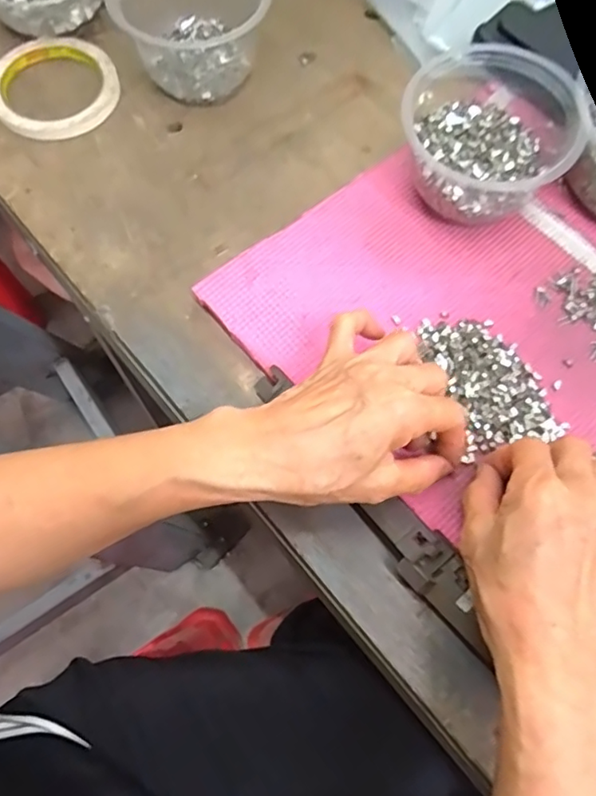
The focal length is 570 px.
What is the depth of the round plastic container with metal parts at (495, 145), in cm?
39.0
